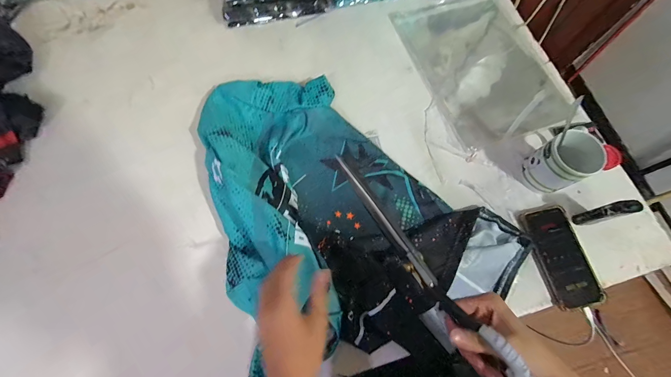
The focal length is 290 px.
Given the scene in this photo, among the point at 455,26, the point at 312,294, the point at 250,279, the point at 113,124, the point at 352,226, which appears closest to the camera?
the point at 312,294

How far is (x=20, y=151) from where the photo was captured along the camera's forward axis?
523 millimetres

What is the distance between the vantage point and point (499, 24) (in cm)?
68.1

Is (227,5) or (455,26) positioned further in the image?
(455,26)

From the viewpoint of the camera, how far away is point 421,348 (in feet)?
1.42

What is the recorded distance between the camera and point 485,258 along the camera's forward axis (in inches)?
19.03

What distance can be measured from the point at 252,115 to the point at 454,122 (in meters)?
0.40

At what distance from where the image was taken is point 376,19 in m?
0.67

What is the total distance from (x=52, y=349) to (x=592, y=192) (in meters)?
0.95

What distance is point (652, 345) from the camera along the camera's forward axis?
119.7 centimetres

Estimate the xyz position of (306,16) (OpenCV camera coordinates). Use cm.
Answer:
(-6.5, -39.3, 66.0)

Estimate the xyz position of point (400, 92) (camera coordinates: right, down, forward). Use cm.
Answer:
(13.7, -20.4, 61.5)

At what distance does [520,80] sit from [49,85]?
0.98 meters

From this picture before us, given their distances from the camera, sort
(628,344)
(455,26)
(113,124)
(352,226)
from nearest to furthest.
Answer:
(352,226)
(113,124)
(455,26)
(628,344)

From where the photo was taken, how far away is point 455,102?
0.58 m

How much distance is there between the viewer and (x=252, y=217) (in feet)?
1.47

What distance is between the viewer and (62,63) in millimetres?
597

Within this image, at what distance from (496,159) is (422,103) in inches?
7.21

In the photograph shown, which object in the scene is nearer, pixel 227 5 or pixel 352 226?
pixel 352 226

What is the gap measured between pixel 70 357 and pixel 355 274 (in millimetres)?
466

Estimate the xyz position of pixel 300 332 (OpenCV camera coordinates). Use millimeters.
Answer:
(-38, 157, 314)

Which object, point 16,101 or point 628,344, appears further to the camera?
point 628,344

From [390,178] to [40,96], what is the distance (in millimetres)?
696
